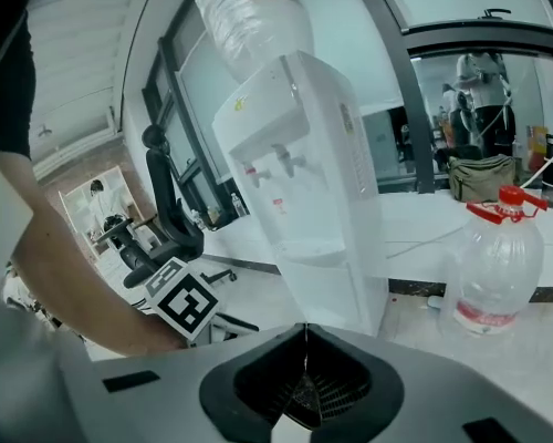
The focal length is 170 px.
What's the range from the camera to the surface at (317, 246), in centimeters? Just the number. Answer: 39.1
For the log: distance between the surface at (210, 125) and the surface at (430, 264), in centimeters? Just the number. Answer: 176.5
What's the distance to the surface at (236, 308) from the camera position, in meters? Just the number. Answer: 1.033
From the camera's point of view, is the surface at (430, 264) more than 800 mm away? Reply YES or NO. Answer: NO
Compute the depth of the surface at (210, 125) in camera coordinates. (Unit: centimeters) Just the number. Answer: 136.2
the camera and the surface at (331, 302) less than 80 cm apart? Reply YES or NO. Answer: YES
